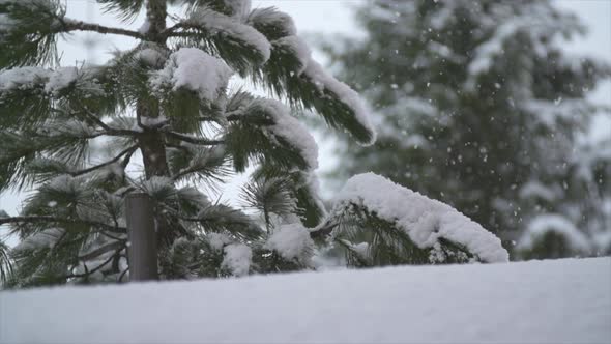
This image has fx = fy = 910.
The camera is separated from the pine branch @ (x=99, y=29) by 10.1ft.
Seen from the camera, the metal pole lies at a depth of 8.3ft.
